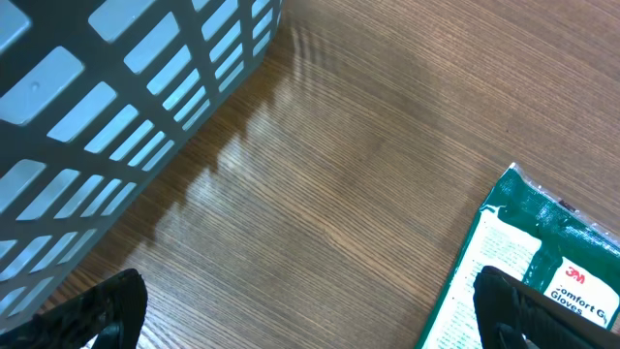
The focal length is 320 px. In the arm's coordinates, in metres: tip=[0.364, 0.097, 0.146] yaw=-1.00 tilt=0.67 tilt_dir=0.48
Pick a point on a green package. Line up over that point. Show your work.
Green package: pixel (533, 237)
Spot straight below the gripper: (295, 259)
Error right in the image: about 0.194 m
Error up in the image: about 0.018 m
Image right, in the arm's axes = (cos(yaw), sin(yaw)) = (cos(-1.00), sin(-1.00)) = (0.540, -0.841)
Image up, in the arm's axes = (-sin(yaw), cos(yaw)) = (0.841, 0.540)
Move = error right * image right + error up * image up = 0.194 * (0.540, -0.841) + 0.018 * (0.841, 0.540) = (0.120, -0.153) m
New position = tip + move = (0.364, 0.097) + (0.120, -0.153) = (0.484, -0.056) m
Distance to move = sqrt(0.120^2 + (-0.153)^2) = 0.194 m
Lined up already (within 0.02 m)? 0.194 >= 0.02, so no
